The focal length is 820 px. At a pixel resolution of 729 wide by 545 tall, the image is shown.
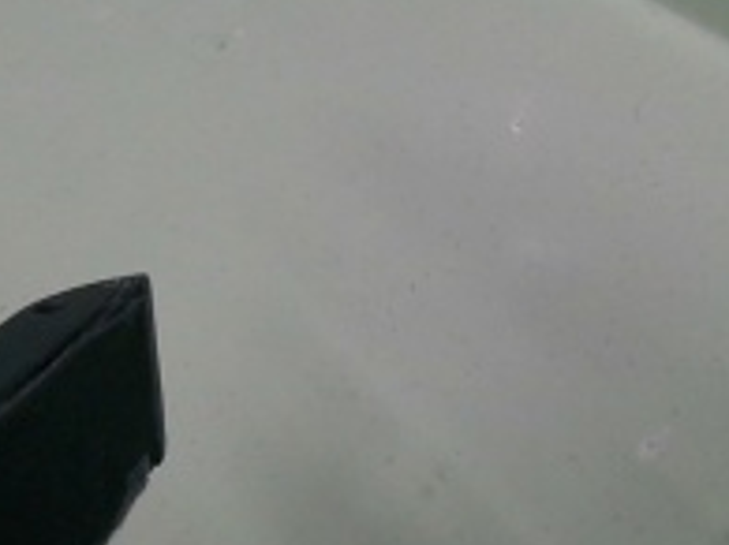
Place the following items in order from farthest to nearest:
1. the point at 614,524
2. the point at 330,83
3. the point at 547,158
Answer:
the point at 330,83 → the point at 547,158 → the point at 614,524

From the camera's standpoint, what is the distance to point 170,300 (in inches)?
6.46

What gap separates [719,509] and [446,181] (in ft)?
0.273

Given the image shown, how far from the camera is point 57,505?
0.242 ft

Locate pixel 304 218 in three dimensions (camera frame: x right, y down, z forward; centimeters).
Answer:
(-1.2, -1.1, 17.1)

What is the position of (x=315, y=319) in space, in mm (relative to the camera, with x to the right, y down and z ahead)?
(-9, 9, 156)

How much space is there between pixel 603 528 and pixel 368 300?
0.060 metres

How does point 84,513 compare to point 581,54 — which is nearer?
point 84,513

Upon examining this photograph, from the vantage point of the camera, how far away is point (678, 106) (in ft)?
0.562

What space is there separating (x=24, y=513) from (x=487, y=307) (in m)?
0.096

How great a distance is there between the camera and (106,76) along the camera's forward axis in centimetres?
20.6

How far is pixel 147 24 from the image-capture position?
0.215 meters

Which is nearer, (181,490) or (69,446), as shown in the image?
(69,446)

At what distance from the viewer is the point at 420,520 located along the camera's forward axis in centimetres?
13.1

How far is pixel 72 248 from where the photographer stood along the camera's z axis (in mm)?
176

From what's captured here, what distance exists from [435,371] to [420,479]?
0.065 feet

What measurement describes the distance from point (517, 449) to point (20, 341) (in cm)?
8.4

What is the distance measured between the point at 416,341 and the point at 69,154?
0.095m

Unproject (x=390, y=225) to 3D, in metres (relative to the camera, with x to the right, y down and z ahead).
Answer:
(0.006, -0.010, 0.166)

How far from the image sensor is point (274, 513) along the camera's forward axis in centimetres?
13.6

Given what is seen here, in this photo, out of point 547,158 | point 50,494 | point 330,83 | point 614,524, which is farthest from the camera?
point 330,83

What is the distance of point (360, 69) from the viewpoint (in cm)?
19.4

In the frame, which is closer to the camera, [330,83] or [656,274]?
[656,274]
